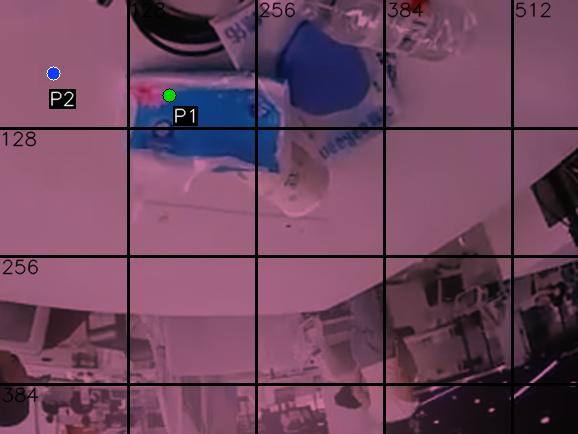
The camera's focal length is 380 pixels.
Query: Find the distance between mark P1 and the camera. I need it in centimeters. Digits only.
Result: 31.7
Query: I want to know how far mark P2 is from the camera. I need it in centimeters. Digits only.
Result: 28.8
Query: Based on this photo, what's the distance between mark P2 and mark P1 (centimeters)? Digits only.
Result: 11.7
